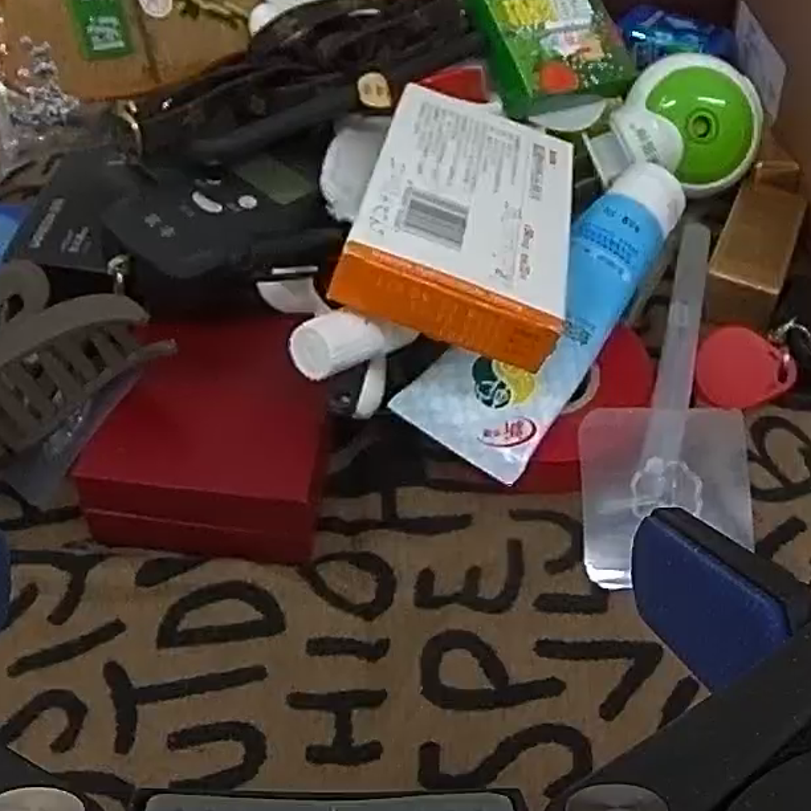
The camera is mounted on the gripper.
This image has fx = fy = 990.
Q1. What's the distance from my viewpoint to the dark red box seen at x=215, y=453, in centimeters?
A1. 28.5

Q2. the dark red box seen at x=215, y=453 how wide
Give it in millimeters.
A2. 67

